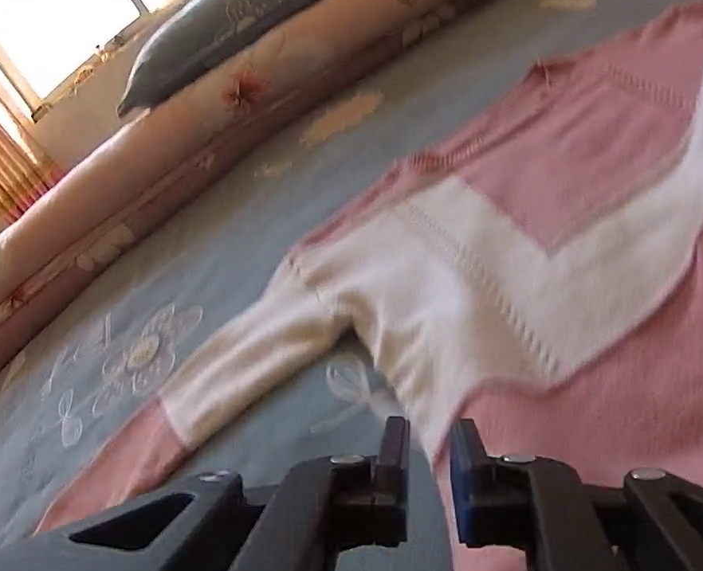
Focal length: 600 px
which one is more distant pixel column 702, row 60 or pixel column 604, row 331
Answer in JSON.
Answer: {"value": "pixel column 702, row 60"}
Estimate the camera's range to pixel column 229, row 398. Give it in cm. Answer in JSON.
Answer: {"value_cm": 45.0}
I want to know how far pixel column 433, row 514 is from the camera. Give it in cm. Answer in JSON.
Answer: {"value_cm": 27.9}
Who is nearer to the camera, pixel column 536, row 98 or pixel column 417, row 303? Answer in JSON.
Answer: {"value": "pixel column 417, row 303"}
Please determine how far apart pixel column 604, row 331 and pixel column 536, row 98 are. Give it in cm. Answer in JSON.
Answer: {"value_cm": 33.0}
the depth at pixel column 686, row 351? Give it in cm. Answer in JSON.
Answer: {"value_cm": 25.6}
